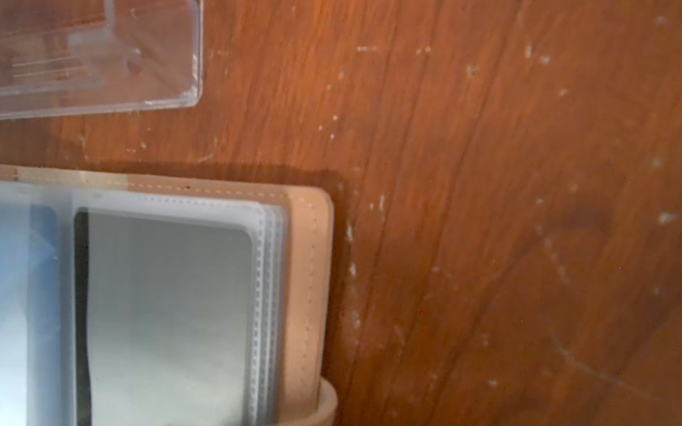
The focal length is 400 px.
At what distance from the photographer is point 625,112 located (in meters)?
0.09

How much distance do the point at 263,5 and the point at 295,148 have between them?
0.107ft

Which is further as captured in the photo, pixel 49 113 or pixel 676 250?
pixel 49 113

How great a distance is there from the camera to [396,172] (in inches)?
3.65

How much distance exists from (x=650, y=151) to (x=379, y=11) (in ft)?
0.18

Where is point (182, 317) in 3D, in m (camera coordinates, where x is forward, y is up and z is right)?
(0.088, -0.023, -0.037)

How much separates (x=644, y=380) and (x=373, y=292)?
0.05 metres

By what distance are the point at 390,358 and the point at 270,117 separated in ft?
0.20

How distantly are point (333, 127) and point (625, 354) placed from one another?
0.07m

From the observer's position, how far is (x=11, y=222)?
9.5 centimetres

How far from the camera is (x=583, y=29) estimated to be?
8.6 cm

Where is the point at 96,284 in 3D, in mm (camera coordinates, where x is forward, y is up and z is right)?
(93, -17, -63)

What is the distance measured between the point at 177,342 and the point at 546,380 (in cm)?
7.9

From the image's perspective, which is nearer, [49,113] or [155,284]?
[155,284]

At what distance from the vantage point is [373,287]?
94 millimetres

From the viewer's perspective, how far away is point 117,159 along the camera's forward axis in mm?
108

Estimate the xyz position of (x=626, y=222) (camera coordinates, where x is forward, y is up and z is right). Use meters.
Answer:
(0.085, -0.002, 0.051)

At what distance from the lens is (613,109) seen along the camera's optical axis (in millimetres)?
86

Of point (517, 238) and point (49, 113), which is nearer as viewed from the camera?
point (517, 238)

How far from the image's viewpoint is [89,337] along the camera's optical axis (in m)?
0.09

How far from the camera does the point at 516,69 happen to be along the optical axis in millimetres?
88
